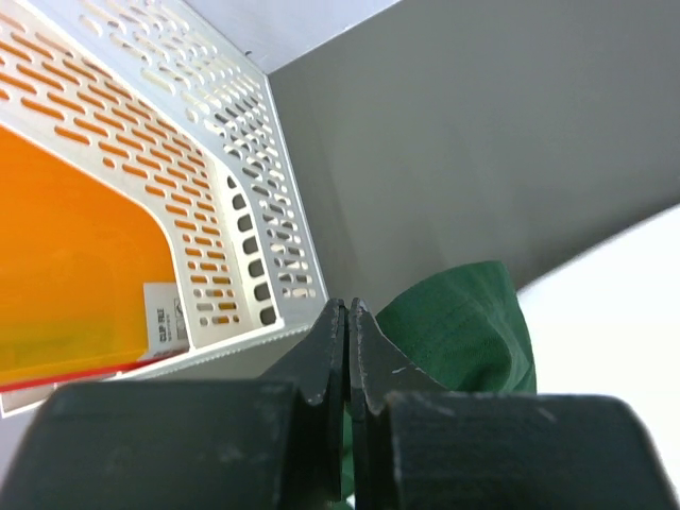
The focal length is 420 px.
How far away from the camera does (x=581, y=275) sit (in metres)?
0.299

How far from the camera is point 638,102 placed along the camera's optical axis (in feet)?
0.972

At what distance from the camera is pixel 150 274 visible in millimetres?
336

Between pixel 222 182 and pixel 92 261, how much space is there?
15.7 cm

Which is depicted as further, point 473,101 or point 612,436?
point 473,101

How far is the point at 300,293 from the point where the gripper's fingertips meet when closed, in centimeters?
19.8

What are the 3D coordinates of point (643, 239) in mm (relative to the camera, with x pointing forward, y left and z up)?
(287, -208, 11)

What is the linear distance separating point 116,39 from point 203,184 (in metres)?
0.177

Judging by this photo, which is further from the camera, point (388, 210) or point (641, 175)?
point (388, 210)

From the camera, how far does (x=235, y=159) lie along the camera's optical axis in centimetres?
30.9

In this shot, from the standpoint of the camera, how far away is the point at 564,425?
0.104 feet

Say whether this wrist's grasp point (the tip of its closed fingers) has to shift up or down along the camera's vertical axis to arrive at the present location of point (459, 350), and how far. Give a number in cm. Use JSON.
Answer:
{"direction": "down", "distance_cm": 2.7}

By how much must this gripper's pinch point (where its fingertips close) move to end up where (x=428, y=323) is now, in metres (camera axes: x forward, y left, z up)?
(0.055, -0.040, -0.014)

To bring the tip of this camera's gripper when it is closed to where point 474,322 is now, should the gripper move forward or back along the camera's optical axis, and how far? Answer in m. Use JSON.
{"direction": "forward", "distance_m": 0.054}

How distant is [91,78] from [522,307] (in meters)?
0.371

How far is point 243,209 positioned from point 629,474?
407mm

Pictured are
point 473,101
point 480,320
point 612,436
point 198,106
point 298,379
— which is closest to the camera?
point 612,436

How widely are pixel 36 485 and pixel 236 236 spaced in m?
0.393

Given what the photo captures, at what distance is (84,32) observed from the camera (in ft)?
0.697

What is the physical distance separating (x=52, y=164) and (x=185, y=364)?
209mm

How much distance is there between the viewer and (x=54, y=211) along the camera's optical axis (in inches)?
11.24

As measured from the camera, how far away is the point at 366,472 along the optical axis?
6.2 centimetres

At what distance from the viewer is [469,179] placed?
0.337 meters

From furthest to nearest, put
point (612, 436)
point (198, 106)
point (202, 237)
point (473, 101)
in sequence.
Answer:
point (202, 237) > point (473, 101) > point (198, 106) > point (612, 436)

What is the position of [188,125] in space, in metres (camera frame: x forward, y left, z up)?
(0.267, 0.102, 0.084)

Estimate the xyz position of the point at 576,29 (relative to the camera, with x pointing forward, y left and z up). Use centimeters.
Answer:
(31.6, -17.8, 17.4)

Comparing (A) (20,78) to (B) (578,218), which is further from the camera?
(B) (578,218)
